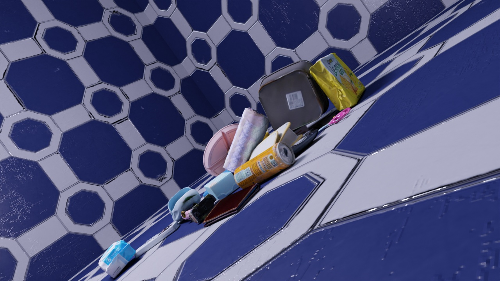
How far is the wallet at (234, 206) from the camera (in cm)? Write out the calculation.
Edge pixels: (204, 220), (259, 188)
Actual size parallel to the image plane ≈ 13.6 cm
Apparent size = √((259 − 204)² + (220 − 188)²) = 64 px
Focal length ≈ 360 px
Depth = focal length × actual size ÷ apparent size = 360 × 13.6 ÷ 64 = 76.5 cm
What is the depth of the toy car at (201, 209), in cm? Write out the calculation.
Edge pixels: (213, 196), (192, 221)
Actual size parallel to the image plane ≈ 8.3 cm
Apparent size = √((213 − 192)² + (221 − 196)²) = 33 px
Depth = focal length × actual size ÷ apparent size = 360 × 8.3 ÷ 33 = 90.5 cm
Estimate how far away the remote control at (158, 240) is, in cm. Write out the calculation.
Edge pixels: (134, 255), (178, 223)
Actual size parallel to the image plane ≈ 16.0 cm
Apparent size = √((178 − 134)² + (255 − 223)²) = 54 px
Depth = focal length × actual size ÷ apparent size = 360 × 16.0 ÷ 54 = 106.7 cm
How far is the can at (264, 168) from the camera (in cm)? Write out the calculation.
Edge pixels: (236, 183), (292, 149)
Actual size parallel to the image plane ≈ 14.8 cm
Apparent size = √((292 − 236)² + (183 − 149)²) = 66 px
Depth = focal length × actual size ÷ apparent size = 360 × 14.8 ÷ 66 = 80.7 cm
